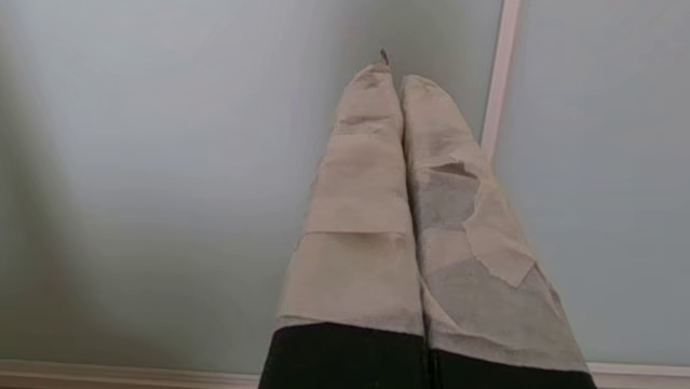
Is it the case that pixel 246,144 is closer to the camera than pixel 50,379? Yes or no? Yes
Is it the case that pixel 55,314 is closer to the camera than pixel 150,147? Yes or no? No
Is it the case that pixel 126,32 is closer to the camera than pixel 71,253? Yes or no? Yes
